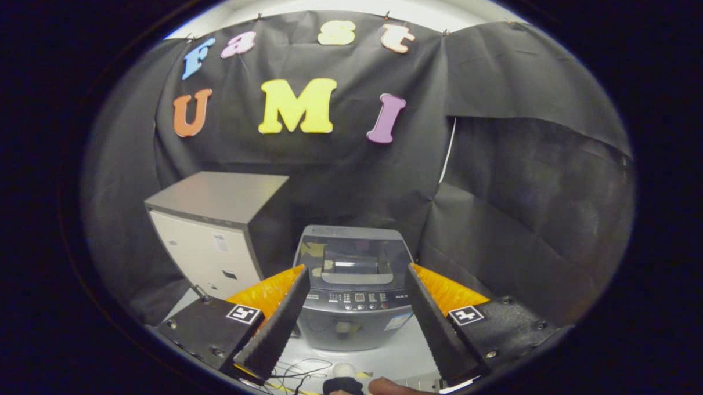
A string stretched from the point at (493, 152) to the grey-topped white cabinet at (214, 234) would measure 0.929 m.
When the grey-topped white cabinet at (214, 234) and the point at (493, 152) are compared by camera distance, the farther is the point at (493, 152).
The real-world distance between the point at (488, 193) and the point at (425, 109) is approximately 0.470 m.
The estimated distance from the point at (386, 263) to the point at (503, 103) is 0.768 m.
